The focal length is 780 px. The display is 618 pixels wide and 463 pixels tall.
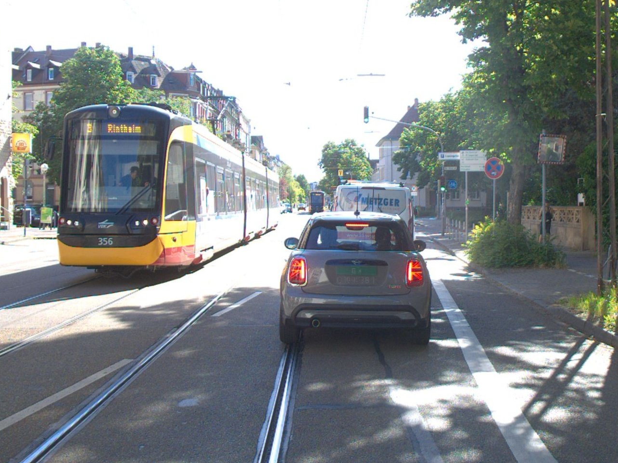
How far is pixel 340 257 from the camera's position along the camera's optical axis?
831 centimetres

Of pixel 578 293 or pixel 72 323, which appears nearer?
pixel 72 323

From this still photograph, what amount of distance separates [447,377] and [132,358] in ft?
10.5

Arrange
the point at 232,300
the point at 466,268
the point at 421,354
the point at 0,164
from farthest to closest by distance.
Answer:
the point at 0,164 > the point at 466,268 > the point at 232,300 > the point at 421,354

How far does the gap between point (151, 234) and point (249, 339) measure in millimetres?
7175

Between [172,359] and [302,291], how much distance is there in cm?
151

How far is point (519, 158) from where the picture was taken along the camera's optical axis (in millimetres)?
20578

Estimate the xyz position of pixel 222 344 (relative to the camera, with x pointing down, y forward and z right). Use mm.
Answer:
(1189, 8731, -943)

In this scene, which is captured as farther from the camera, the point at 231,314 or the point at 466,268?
the point at 466,268

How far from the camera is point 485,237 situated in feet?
68.7

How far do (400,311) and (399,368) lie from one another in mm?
806

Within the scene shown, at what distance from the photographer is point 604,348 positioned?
29.2 ft

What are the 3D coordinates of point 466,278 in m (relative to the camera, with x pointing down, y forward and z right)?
(1.02, 17.54, 3.59)

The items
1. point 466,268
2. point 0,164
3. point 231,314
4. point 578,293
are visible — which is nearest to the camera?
point 231,314

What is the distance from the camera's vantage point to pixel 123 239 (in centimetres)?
1541

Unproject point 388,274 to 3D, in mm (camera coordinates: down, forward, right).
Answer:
(436, 8361, 857)

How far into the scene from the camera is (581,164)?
22285mm

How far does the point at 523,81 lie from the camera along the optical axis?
19565 millimetres

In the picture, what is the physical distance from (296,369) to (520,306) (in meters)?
5.61

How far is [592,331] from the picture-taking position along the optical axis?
33.4 ft

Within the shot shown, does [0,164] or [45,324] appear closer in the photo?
[45,324]

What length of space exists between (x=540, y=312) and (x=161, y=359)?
20.5ft

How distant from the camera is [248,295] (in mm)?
13307
